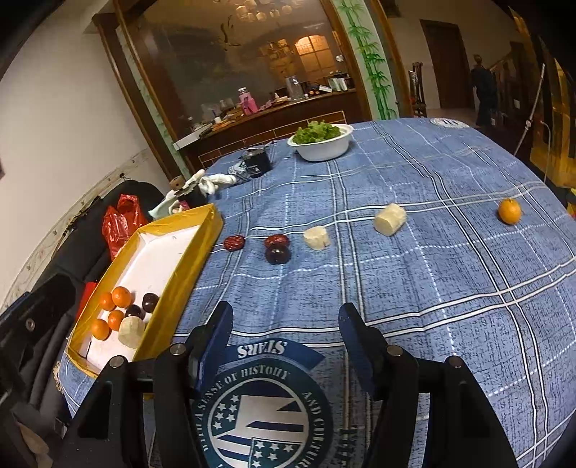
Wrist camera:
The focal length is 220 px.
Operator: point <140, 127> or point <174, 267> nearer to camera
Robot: Point <174, 267>
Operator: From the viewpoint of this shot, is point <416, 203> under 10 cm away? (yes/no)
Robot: No
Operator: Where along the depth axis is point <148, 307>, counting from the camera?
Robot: Around 25.3 cm
